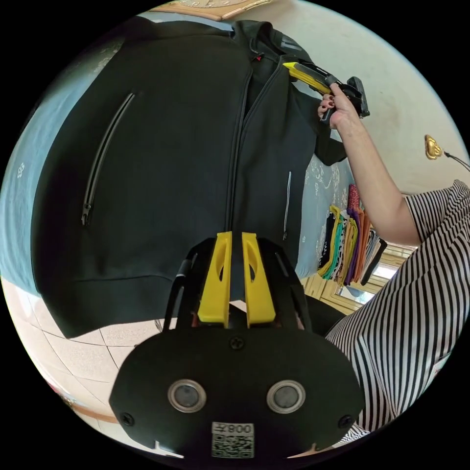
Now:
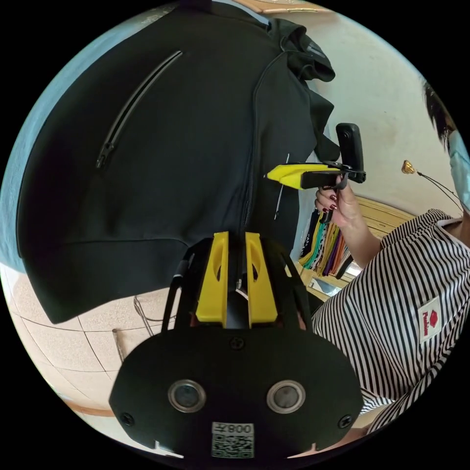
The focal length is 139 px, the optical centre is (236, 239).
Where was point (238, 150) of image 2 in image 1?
[211, 176]
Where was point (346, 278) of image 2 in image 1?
[374, 281]
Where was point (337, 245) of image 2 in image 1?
[357, 250]
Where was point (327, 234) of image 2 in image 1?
[345, 240]
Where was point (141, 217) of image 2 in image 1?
[122, 259]
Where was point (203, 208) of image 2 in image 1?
[180, 243]
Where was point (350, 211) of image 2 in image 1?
moved
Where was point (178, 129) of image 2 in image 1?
[141, 174]
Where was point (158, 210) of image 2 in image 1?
[136, 251]
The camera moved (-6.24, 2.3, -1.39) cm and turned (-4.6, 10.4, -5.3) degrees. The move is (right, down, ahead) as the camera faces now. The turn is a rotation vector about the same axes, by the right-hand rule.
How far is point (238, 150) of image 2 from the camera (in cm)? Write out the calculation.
In image 1: (211, 176)
Lens distortion: too large to triangulate
Depth ≈ 18.5 cm
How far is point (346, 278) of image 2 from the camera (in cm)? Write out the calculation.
In image 1: (374, 281)
Lens distortion: too large to triangulate
Depth ≈ 124.7 cm
